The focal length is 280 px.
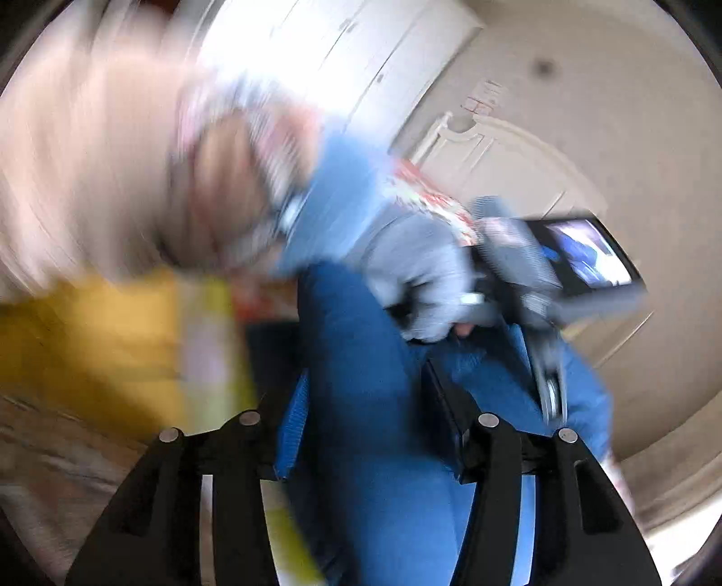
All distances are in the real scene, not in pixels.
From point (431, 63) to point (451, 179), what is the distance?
112.8 centimetres

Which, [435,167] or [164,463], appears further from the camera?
[435,167]

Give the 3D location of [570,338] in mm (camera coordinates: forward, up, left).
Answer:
(1012, -186, -955)

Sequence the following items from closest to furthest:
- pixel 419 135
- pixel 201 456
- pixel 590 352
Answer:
pixel 201 456 < pixel 590 352 < pixel 419 135

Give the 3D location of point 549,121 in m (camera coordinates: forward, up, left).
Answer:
(1.044, 0.980, -1.035)

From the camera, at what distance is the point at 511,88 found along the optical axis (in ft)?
3.943

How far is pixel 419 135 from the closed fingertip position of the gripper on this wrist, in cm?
220.0

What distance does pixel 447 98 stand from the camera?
1.629 m

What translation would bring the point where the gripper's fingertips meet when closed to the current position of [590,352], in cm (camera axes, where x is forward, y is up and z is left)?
(79.3, -20.7, -101.6)

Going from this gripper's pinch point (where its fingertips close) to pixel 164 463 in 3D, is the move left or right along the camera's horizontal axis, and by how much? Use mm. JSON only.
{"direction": "left", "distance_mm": 54}

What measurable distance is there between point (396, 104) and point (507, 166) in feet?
3.837

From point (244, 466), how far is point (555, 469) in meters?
0.081

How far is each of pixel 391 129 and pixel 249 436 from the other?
249.8 cm

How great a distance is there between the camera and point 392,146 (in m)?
2.098

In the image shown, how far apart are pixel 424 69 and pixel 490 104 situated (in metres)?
0.712

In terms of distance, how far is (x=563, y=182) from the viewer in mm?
1019

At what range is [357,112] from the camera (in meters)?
1.845

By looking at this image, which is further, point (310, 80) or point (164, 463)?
point (310, 80)

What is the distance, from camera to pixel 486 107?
137.1 cm

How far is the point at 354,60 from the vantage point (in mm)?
1455

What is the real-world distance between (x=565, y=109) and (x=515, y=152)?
1.457 feet

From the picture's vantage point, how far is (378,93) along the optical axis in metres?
1.743

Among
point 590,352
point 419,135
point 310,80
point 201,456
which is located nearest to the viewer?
point 201,456

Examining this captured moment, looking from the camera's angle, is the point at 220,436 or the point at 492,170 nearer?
the point at 220,436

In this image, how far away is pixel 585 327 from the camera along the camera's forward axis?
37.69 inches

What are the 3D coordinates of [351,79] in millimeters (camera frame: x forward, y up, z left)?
(1593, 1620, 86)

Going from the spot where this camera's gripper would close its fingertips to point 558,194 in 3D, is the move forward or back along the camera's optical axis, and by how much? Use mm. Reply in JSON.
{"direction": "forward", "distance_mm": 922}
